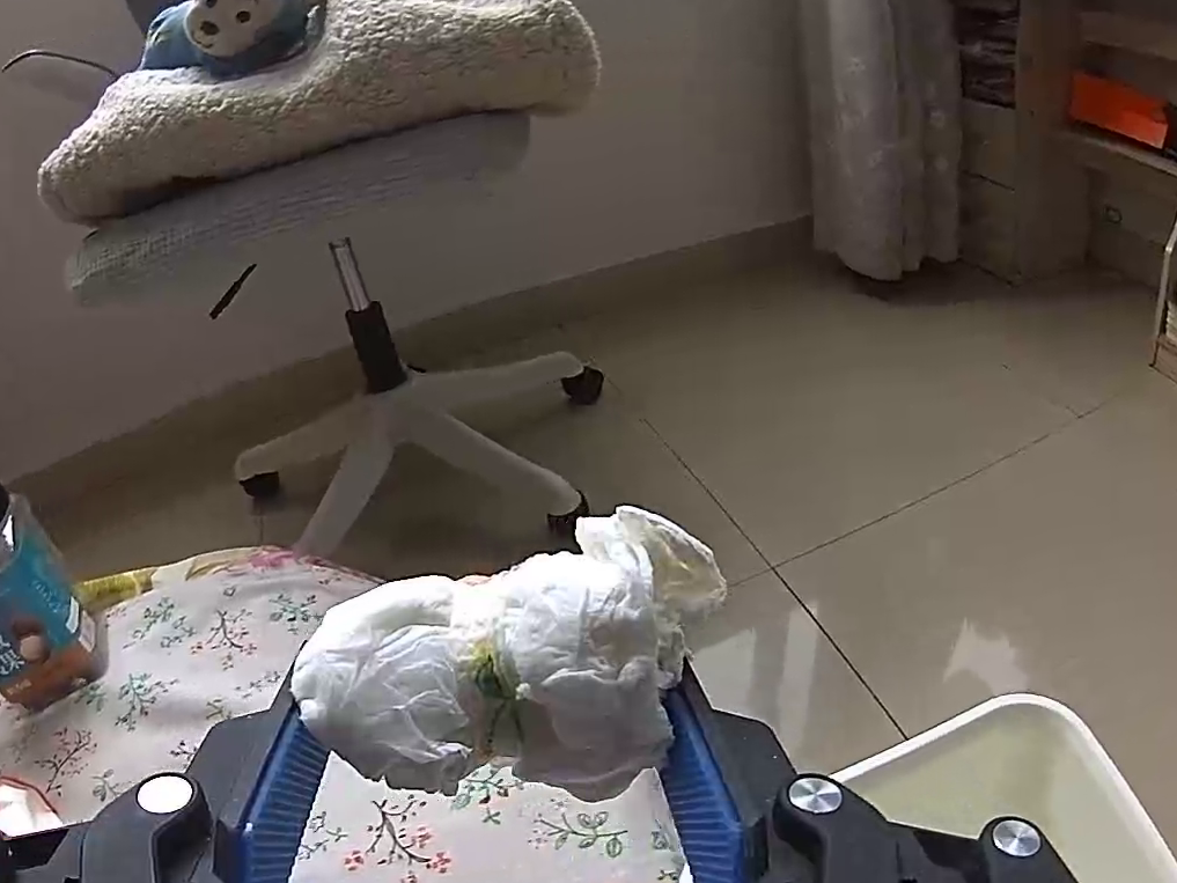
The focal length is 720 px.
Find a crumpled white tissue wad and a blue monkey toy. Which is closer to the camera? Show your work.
Crumpled white tissue wad: at (506, 677), depth: about 10.0 cm
Blue monkey toy: at (234, 6), depth: about 50.8 cm
Comparison: 10.0 < 50.8
Closer: crumpled white tissue wad
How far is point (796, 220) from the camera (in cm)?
134.5
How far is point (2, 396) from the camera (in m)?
1.140
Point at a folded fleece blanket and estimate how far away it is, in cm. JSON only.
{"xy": [332, 75], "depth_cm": 50.2}
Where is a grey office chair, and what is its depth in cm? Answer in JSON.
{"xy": [321, 214], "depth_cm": 56.8}
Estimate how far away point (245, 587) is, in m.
0.499
